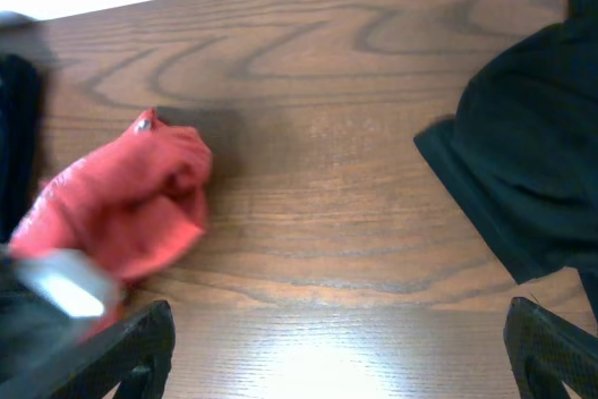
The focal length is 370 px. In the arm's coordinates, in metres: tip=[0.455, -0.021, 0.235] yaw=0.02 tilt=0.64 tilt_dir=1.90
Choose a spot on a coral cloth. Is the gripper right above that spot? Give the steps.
Coral cloth: at (119, 209)
Spot straight below the gripper: (398, 280)
Offset right in the picture ≈ -0.190 m
Offset up in the picture ≈ 0.053 m
Picture right, in the arm's axes = (cos(yaw), sin(yaw)) = (cos(0.02), sin(0.02)) = (1.000, 0.020)
Picture up, in the arm's axes = (-sin(yaw), cos(yaw)) = (-0.020, 1.000)
Move = offset right × picture right + offset up × picture up = -0.190 × (1.000, 0.020) + 0.053 × (-0.020, 1.000) = (-0.191, 0.049) m
Goal = tip + move = (0.455, -0.021) + (-0.191, 0.049) = (0.264, 0.028) m
Length of the move = √((-0.191)² + 0.049²) = 0.197 m
Lined up (within 0.02 m)? 0.197 ≥ 0.02, so no
